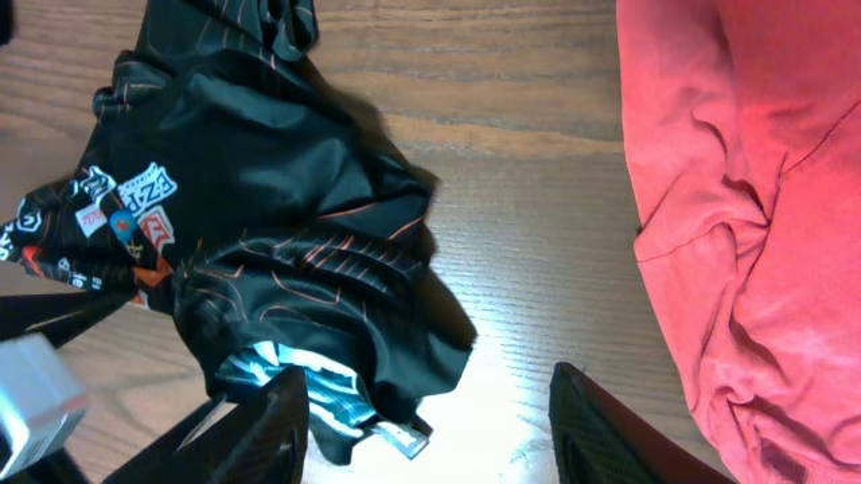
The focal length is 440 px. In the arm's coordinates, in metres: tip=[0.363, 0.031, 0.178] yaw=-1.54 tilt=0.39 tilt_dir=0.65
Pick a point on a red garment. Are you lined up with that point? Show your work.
Red garment: pixel (743, 67)
Spot straight below the gripper: (496, 262)
Error right in the image ≈ 0.123 m
Error up in the image ≈ 0.109 m
Image right, in the arm's axes = (cos(yaw), sin(yaw)) = (cos(-1.54), sin(-1.54)) = (0.031, -1.000)
Image up, in the arm's axes = (-sin(yaw), cos(yaw)) = (1.000, 0.031)
Move = error right × image right + error up × image up = 0.123 × (0.031, -1.000) + 0.109 × (1.000, 0.031) = (0.113, -0.120) m
Target = tip + move = (0.363, 0.031) + (0.113, -0.120) = (0.476, -0.089) m
Distance to move = √(0.113² + (-0.120)²) = 0.165 m
Lined up (within 0.02 m)? 0.165 ≥ 0.02, so no
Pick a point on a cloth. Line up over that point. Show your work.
Cloth: pixel (232, 210)
Spot straight below the gripper: (496, 262)
Error right in the image ≈ -0.153 m
Error up in the image ≈ 0.033 m
Image right, in the arm's axes = (cos(yaw), sin(yaw)) = (cos(-1.54), sin(-1.54)) = (0.031, -1.000)
Image up, in the arm's axes = (-sin(yaw), cos(yaw)) = (1.000, 0.031)
Move = error right × image right + error up × image up = -0.153 × (0.031, -1.000) + 0.033 × (1.000, 0.031) = (0.028, 0.154) m
Target = tip + move = (0.363, 0.031) + (0.028, 0.154) = (0.391, 0.185) m
Distance to move = √(0.028² + 0.154²) = 0.157 m
Lined up to begin with (within 0.02 m)? 0.157 ≥ 0.02, so no
